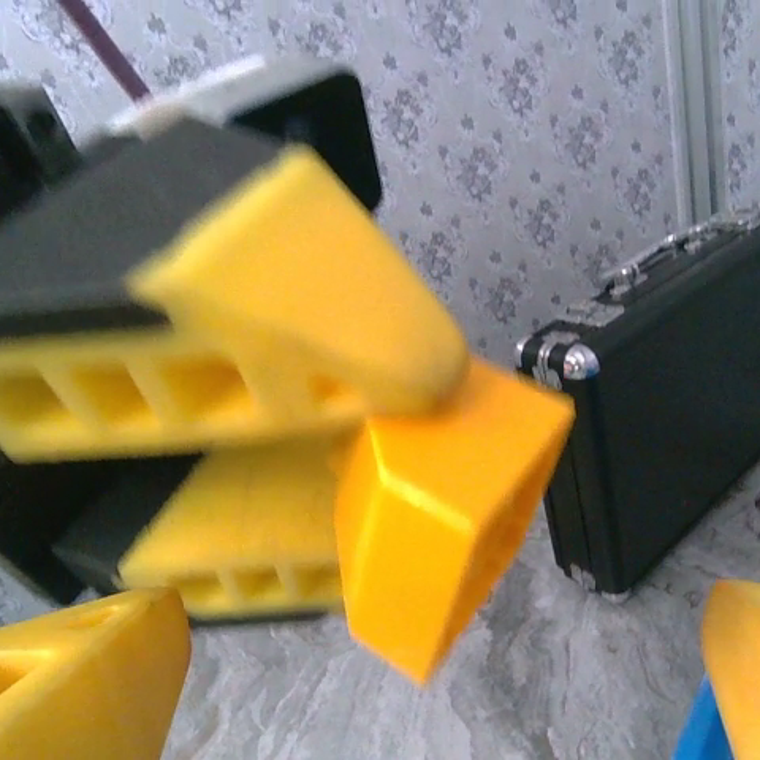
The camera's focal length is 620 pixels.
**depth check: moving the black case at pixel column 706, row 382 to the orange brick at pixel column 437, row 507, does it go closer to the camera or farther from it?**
closer

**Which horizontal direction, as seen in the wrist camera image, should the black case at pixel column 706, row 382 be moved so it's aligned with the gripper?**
left

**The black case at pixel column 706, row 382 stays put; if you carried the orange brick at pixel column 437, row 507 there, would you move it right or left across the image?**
right

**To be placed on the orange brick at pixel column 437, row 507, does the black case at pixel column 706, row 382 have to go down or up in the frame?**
down

